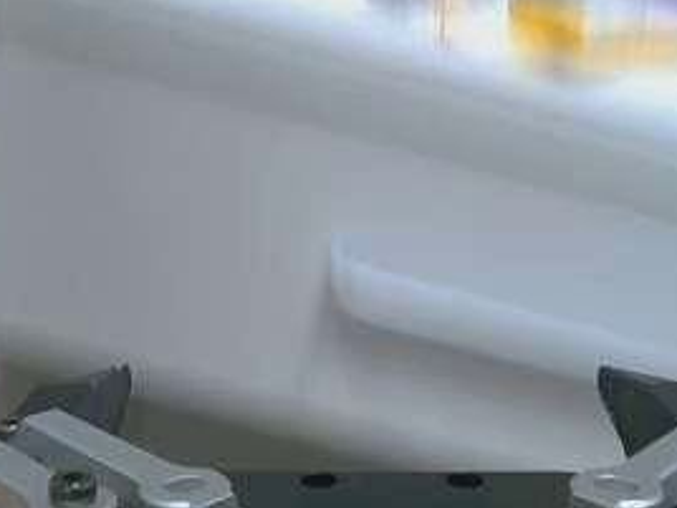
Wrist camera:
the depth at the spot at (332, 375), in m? Around 0.385 m
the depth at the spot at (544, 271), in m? Around 0.363 m
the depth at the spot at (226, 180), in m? Around 0.359 m
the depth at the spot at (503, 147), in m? Around 0.347 m
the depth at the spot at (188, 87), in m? Around 0.347 m
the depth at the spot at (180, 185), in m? Around 0.360 m
